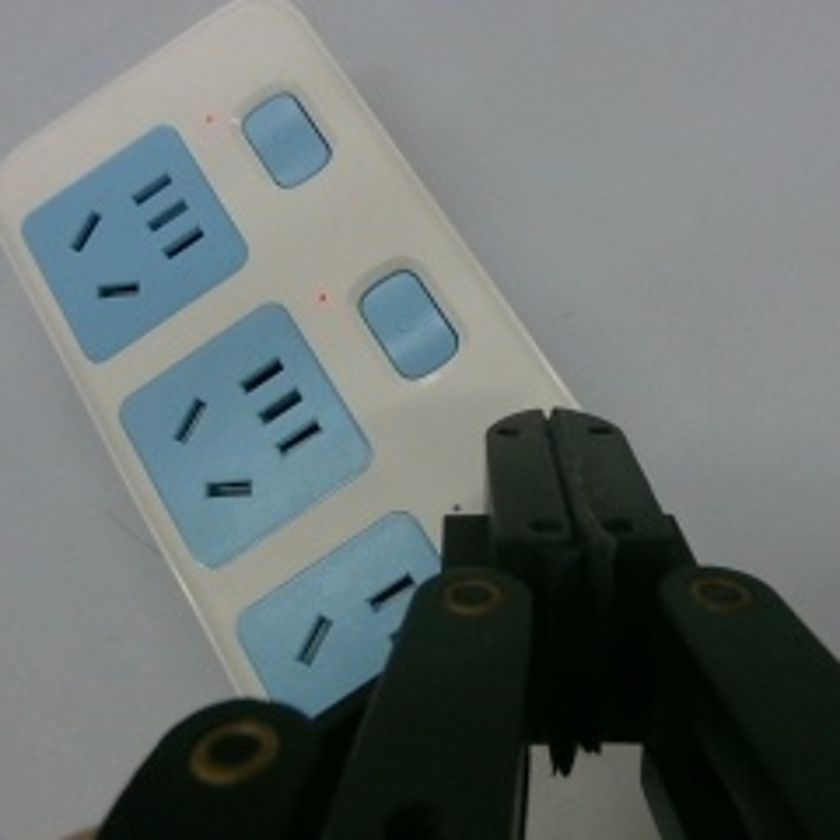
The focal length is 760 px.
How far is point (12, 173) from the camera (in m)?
0.14
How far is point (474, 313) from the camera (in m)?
0.12
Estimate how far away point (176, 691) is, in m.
0.15
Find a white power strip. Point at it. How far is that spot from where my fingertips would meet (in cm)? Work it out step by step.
Where the fingertips would meet: pixel (551, 471), depth: about 11.4 cm
White power strip: pixel (180, 400), depth: about 12.8 cm
Forward = object depth - fingertip depth = 12.8 - 11.4 = 1.4 cm
Right of the fingertips: about -6.1 cm
Down from the fingertips: about -1.1 cm
Distance = sqrt(forward^2 + right^2 + down^2) = sqrt(1.4^2 + (-6.1)^2 + (-1.1)^2) = 6.4 cm
